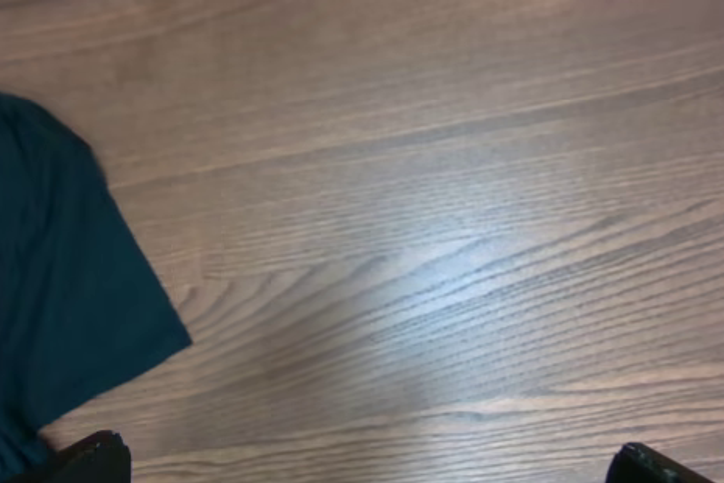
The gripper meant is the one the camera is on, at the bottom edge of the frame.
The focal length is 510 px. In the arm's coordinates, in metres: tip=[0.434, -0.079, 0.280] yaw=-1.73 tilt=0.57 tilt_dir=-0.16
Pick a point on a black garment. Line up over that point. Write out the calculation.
Black garment: pixel (25, 317)
Spot straight below the gripper: (370, 372)
Gap right in the picture ≈ -0.260 m
Gap up in the picture ≈ 0.037 m
Picture right, in the arm's axes = (cos(yaw), sin(yaw)) = (cos(-1.73), sin(-1.73)) = (-0.159, -0.987)
Picture up, in the arm's axes = (-sin(yaw), cos(yaw)) = (0.987, -0.159)
Move = gap right × picture right + gap up × picture up = -0.260 × (-0.159, -0.987) + 0.037 × (0.987, -0.159) = (0.078, 0.251) m
Goal = tip + move = (0.434, -0.079) + (0.078, 0.251) = (0.512, 0.172) m
Distance to move = √(0.078² + 0.251²) = 0.263 m
Lined up before the move (within 0.02 m)? 0.263 ≥ 0.02, so no
